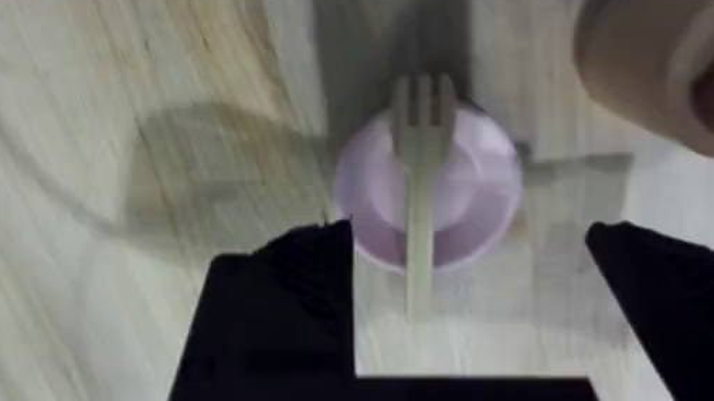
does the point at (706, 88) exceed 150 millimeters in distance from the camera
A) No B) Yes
B
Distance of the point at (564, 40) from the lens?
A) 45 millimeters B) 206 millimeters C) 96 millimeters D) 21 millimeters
B
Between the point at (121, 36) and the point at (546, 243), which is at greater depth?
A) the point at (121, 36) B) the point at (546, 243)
B
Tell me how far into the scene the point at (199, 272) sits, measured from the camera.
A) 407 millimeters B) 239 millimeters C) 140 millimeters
B
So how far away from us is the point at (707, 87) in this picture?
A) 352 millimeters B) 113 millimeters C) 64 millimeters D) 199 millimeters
D
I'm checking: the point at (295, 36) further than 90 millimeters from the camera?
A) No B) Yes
B
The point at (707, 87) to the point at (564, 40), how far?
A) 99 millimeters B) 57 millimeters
B
